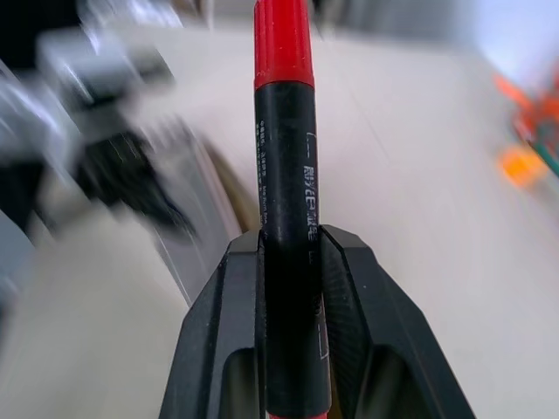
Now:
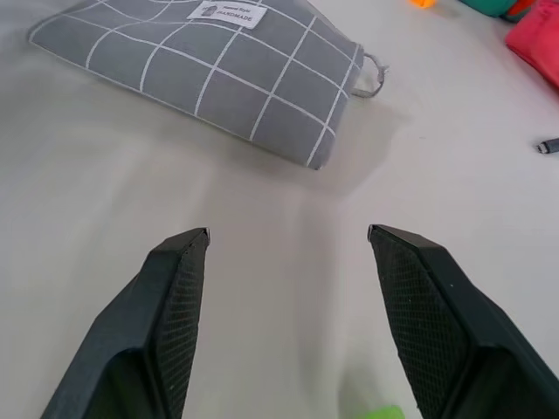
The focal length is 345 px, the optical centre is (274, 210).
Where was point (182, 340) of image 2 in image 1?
on the gripper
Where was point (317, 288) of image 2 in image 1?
out of view
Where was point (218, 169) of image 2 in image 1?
hidden
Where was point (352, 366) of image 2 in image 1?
out of view
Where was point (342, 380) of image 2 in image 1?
out of view
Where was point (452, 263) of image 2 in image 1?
on the gripper
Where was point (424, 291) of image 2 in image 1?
on the gripper
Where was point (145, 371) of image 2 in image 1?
on the gripper
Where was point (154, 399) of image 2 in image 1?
on the gripper
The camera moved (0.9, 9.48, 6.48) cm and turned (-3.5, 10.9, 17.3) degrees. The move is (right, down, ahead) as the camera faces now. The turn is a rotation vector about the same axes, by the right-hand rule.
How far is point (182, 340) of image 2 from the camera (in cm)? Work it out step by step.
Same point in image 1: it moves with the camera, so can't triangulate
Depth ≈ 7.1 cm
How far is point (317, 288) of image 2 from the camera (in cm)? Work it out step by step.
Same point in image 1: out of view, so can't triangulate
Depth ≈ 16.6 cm
